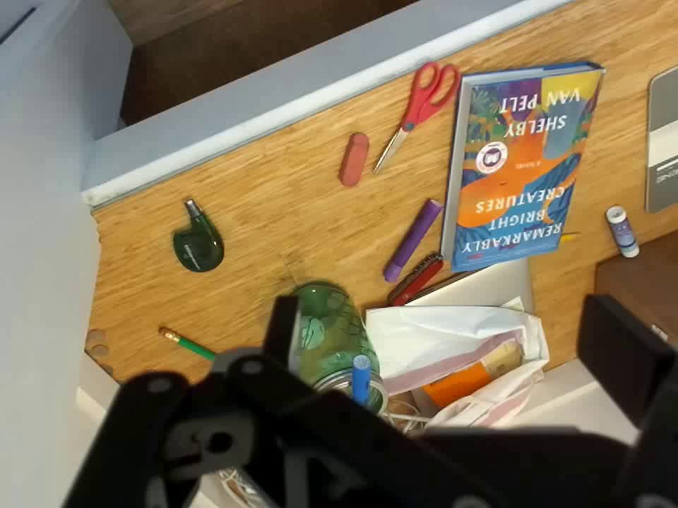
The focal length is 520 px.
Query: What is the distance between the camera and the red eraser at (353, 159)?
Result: 547 mm.
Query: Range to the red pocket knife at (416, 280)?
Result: 672 mm.
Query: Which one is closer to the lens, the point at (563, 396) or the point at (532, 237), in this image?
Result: The point at (532, 237).
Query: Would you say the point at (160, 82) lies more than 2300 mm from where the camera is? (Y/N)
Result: N.
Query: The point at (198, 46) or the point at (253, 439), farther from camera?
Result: The point at (198, 46).
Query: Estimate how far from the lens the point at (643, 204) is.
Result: 719 mm.
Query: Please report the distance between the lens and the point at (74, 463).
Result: 503 mm.
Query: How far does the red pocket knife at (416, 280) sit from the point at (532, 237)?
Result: 154 mm.
